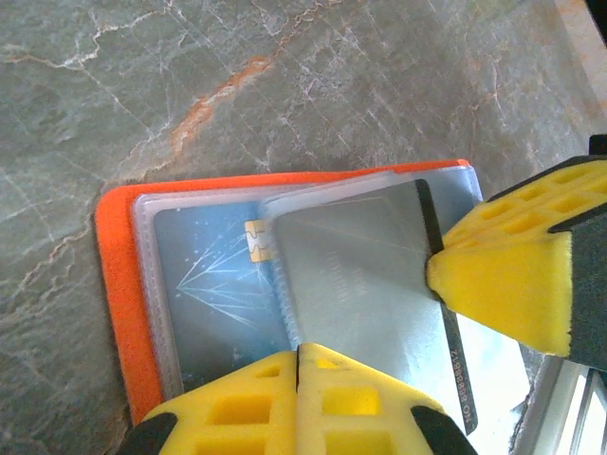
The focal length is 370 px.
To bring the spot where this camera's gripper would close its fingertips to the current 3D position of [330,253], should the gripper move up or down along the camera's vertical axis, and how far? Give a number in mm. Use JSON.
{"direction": "up", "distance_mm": 28}

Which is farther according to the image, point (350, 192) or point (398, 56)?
point (398, 56)

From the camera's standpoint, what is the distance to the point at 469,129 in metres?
0.22

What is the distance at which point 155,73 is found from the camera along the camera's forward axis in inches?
4.12

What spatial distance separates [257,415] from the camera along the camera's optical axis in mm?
71

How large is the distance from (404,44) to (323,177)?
0.11m

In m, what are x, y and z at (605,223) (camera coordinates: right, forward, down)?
(0.073, 0.088, -0.001)

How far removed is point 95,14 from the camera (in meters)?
0.10

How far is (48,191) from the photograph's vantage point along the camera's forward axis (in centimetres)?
8.2

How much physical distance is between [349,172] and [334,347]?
69 millimetres

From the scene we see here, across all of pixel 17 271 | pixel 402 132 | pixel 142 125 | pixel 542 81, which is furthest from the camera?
pixel 542 81

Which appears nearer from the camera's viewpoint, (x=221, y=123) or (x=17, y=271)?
(x=17, y=271)

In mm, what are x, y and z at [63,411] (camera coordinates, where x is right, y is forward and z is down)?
(-47, 74, 37)

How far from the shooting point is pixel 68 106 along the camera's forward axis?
0.290 feet

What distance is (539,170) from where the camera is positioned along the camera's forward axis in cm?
27.9

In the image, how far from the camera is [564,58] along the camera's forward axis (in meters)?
0.42

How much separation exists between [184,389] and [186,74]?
8.7 centimetres

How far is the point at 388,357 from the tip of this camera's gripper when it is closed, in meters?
0.03

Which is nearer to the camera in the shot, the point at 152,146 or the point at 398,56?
the point at 152,146

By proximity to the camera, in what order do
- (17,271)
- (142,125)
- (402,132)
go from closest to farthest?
(17,271), (142,125), (402,132)

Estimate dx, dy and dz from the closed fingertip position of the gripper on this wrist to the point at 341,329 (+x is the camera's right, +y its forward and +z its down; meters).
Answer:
(0.011, 0.011, -0.006)

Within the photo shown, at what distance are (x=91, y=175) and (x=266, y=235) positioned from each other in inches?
1.76

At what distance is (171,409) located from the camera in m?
0.06

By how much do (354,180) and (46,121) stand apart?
82 mm

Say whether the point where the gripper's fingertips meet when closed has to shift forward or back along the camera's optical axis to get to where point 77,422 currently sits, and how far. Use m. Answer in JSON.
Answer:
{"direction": "back", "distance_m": 0.019}

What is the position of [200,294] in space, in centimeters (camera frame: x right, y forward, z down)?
(-2.4, 9.0, 1.6)

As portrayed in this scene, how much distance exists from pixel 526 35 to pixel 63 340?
435mm
